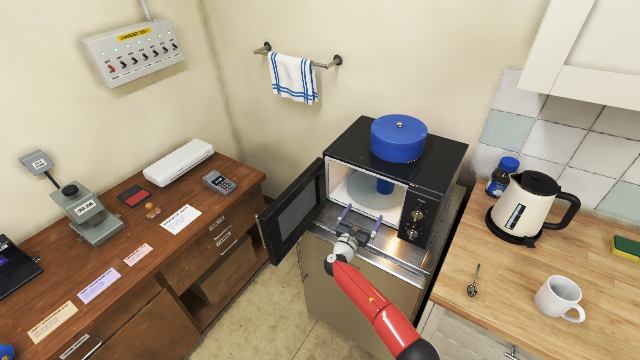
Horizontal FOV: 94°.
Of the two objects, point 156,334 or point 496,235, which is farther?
point 156,334

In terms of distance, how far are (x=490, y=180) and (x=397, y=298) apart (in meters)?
0.596

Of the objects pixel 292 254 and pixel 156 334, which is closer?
pixel 156 334

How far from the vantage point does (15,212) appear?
1262 millimetres

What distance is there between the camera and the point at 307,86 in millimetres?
1407

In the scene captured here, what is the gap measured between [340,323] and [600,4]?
1.545 m

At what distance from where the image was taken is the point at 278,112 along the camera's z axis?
1788 mm

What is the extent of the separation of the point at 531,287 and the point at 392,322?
516 mm

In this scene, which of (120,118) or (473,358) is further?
(120,118)

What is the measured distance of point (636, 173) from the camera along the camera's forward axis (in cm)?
97.8

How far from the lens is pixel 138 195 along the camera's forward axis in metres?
1.479

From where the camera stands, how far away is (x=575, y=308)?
2.596 ft

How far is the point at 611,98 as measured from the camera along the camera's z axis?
25.82 inches

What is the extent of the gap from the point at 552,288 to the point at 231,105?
1894 millimetres

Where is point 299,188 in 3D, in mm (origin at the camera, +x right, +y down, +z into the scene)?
(-70, 29, 1016)

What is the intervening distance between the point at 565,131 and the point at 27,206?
2.136 meters

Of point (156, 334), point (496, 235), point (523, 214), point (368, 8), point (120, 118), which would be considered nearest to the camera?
point (523, 214)

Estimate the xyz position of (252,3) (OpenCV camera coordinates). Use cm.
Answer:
(-32.5, -85.0, 143.9)

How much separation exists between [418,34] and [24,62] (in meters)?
1.487

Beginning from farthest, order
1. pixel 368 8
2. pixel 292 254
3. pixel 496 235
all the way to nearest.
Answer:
1. pixel 292 254
2. pixel 368 8
3. pixel 496 235

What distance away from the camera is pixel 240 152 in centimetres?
229.1

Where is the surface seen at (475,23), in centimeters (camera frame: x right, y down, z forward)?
(51.6, -51.9, 99.1)

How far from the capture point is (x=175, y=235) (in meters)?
1.298
